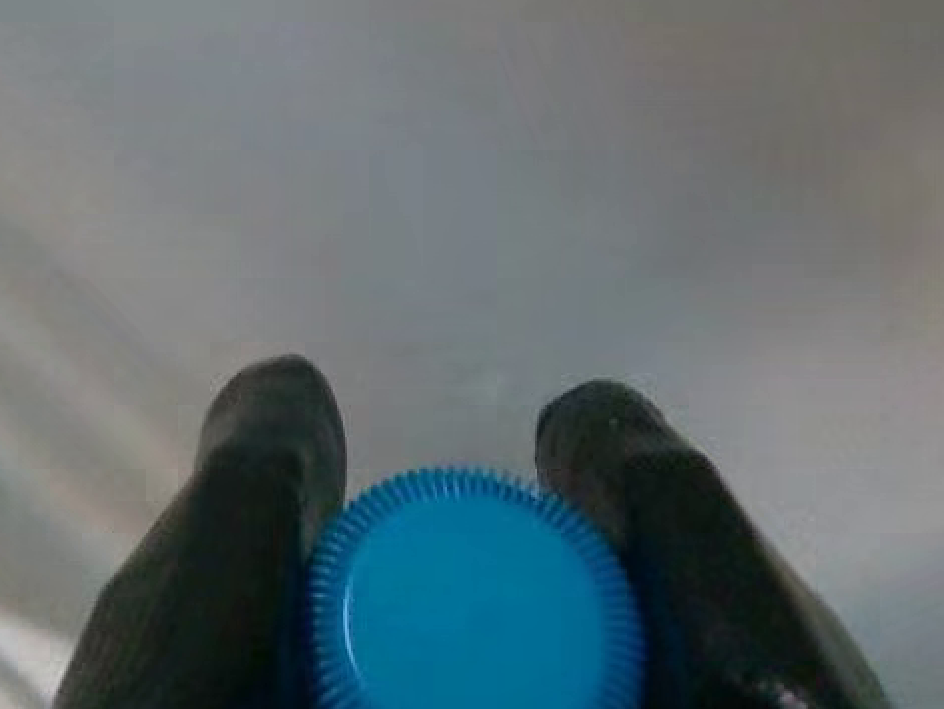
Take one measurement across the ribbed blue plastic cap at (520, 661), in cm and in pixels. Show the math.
Real span ≈ 2.7 cm
Endpoints: (314, 661), (643, 661)
Span in pixels = 643 − 314 = 329 px
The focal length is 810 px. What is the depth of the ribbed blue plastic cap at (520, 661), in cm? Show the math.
Depth = focal length × real span / span in pixels = 810 × 2.7 / 329 = 6.6 cm
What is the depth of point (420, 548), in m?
0.069
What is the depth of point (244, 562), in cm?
6.1
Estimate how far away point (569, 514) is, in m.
0.070
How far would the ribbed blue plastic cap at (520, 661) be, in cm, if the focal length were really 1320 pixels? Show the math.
Depth = focal length × real span / span in pixels = 1320 × 2.7 / 329 = 10.8 cm
